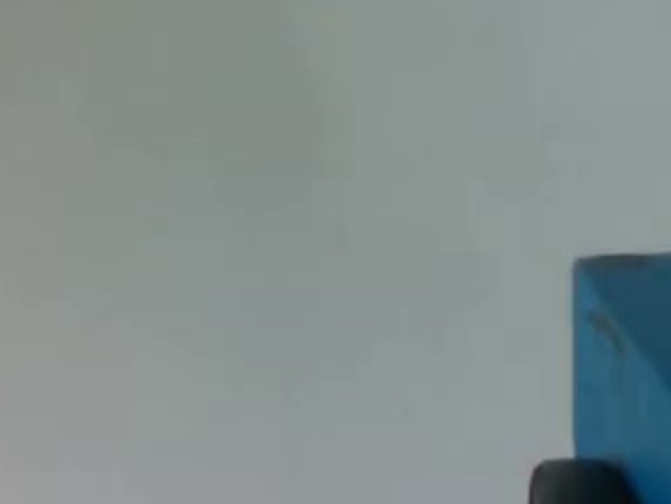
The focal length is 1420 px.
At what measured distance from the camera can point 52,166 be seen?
0.345 m

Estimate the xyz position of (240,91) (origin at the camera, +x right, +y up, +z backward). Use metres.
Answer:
(-0.023, 0.039, -0.346)

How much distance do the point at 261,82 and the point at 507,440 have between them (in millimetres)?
105

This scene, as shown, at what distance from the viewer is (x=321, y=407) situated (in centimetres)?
34.4

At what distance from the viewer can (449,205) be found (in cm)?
34.5

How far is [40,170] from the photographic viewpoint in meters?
0.345

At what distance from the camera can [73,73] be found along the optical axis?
34.6cm

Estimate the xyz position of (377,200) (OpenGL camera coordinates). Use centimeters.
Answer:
(1.0, 1.2, -34.5)

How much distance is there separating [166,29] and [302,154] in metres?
0.045

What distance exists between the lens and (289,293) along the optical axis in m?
0.344

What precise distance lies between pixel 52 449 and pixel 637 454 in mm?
256

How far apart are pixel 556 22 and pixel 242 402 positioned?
0.393 ft

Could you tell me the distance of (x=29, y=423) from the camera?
1.128 ft

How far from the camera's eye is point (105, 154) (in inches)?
13.59

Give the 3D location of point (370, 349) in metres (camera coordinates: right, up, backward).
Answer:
(0.008, -0.023, -0.344)

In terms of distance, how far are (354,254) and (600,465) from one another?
23.2 centimetres

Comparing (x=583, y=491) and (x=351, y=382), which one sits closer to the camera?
(x=583, y=491)

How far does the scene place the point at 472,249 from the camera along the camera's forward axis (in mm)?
344

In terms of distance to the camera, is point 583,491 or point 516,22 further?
point 516,22
